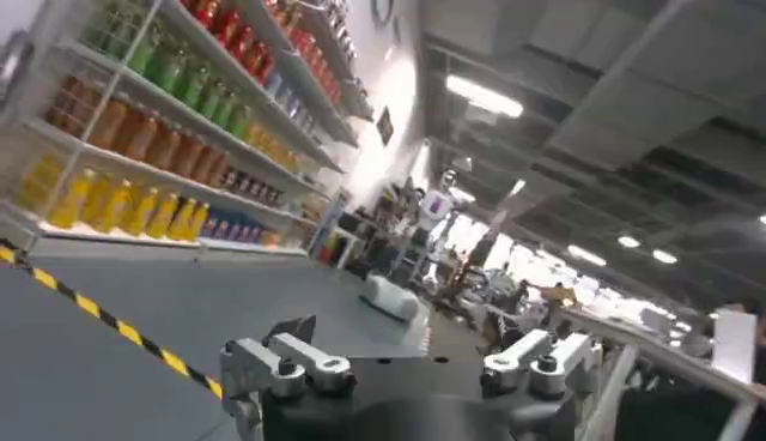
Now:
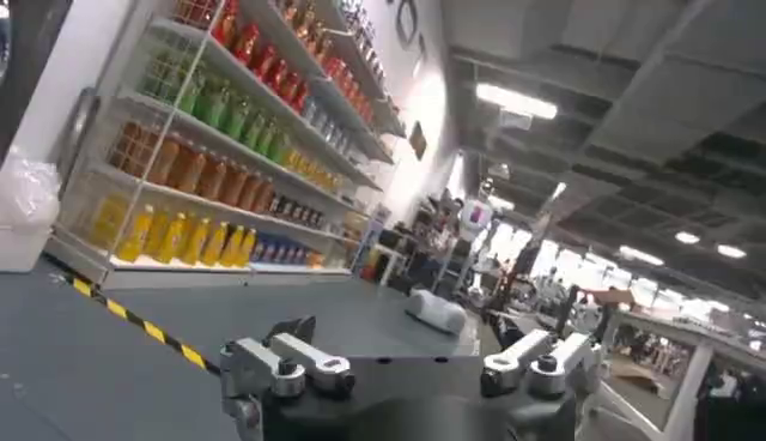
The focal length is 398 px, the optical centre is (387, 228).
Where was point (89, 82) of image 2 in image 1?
[22, 24]
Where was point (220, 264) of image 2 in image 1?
[168, 237]
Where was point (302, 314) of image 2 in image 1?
[252, 294]
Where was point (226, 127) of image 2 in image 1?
[182, 93]
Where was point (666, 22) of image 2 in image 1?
[629, 35]
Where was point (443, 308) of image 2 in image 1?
[398, 295]
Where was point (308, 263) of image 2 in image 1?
[263, 241]
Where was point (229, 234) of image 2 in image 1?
[179, 206]
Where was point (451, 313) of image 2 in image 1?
[405, 300]
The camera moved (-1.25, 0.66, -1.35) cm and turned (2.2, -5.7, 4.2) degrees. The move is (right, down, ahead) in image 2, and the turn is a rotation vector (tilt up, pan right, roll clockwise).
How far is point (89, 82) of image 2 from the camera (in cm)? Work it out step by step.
In image 1: (22, 24)
Lens distortion: small
Corrected for the turn = (22, 24) rotated by (-2.2, 5.7, -4.2) degrees = (82, 81)
Parallax in x = 82 - 89 = -7 px, too small to triangulate
Depth by eye ≈ 157.3 cm
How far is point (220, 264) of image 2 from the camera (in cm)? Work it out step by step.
In image 1: (168, 237)
Lens distortion: small
Corrected for the turn = (168, 237) rotated by (-2.2, 5.7, -4.2) degrees = (218, 265)
Parallax in x = 218 - 220 = -2 px, too small to triangulate
Depth by eye ≈ 234.3 cm
